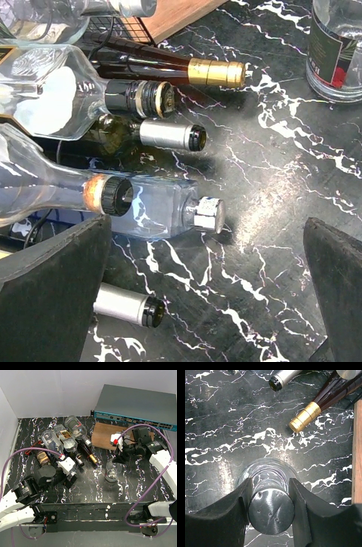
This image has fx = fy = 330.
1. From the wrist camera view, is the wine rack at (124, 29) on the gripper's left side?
yep
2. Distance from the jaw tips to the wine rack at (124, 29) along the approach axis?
396 mm
